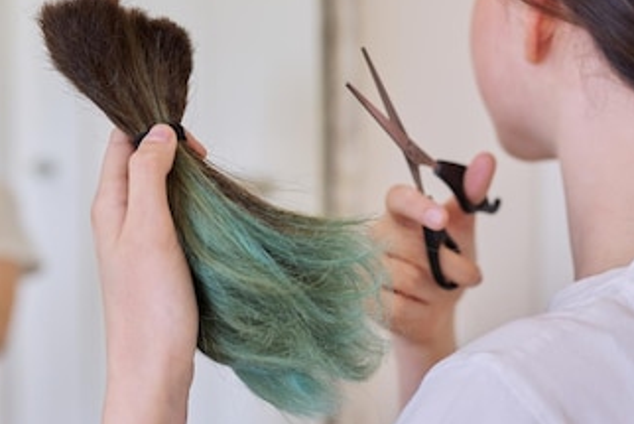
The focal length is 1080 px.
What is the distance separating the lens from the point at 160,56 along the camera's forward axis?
0.63 m

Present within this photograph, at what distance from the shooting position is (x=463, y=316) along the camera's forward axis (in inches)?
56.3

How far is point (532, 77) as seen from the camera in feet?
2.38

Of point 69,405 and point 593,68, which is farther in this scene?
point 69,405

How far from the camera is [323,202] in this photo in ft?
4.74

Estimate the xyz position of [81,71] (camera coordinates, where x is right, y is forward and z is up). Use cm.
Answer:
(-13, 60, 8)

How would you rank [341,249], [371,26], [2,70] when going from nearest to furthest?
[341,249]
[2,70]
[371,26]

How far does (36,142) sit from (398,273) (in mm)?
569

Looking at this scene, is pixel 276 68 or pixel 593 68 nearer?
pixel 593 68

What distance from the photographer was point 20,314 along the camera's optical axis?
1.25m

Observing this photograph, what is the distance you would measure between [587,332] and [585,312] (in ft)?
0.07

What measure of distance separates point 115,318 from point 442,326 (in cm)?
34

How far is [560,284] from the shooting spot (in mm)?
1365

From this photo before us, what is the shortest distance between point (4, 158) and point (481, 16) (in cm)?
66

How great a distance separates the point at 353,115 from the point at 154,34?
796 mm

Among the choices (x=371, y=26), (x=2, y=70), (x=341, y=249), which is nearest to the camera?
(x=341, y=249)

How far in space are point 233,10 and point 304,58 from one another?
0.38ft

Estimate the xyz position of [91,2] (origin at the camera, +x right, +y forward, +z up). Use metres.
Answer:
(-0.13, 0.61, 0.12)

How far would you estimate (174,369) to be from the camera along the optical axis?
58 centimetres

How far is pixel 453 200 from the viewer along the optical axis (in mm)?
873

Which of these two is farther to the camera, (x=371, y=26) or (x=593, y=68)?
(x=371, y=26)

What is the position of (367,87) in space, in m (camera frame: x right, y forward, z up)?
(0.07, 1.43, 0.16)

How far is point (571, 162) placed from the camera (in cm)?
71
